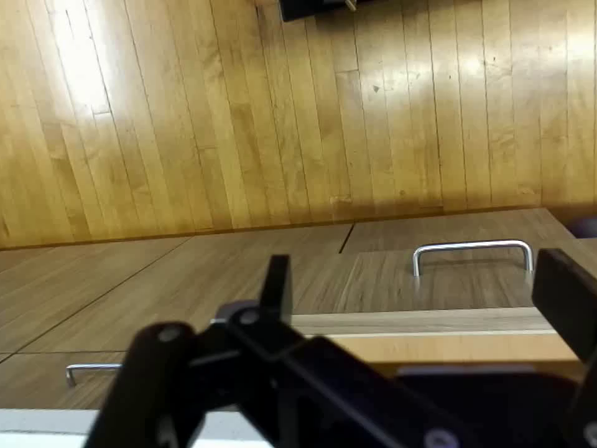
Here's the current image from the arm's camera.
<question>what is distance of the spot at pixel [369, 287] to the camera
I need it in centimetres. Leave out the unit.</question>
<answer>44.1</answer>
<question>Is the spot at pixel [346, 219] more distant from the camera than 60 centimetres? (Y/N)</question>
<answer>Y</answer>
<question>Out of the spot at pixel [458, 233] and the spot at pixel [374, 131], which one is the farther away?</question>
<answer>spot at pixel [374, 131]</answer>
